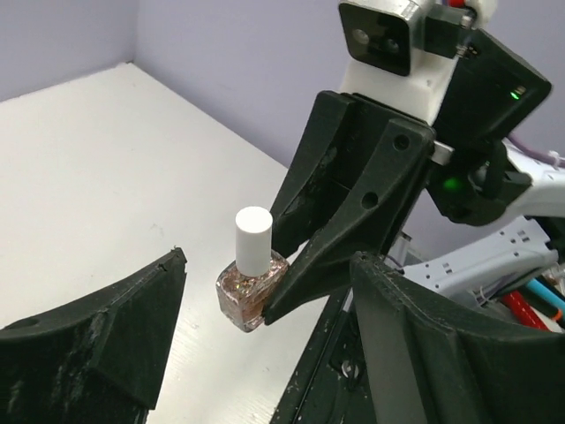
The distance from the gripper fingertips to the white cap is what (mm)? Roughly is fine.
About 18 millimeters
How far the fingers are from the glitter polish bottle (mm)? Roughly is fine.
About 25 millimeters
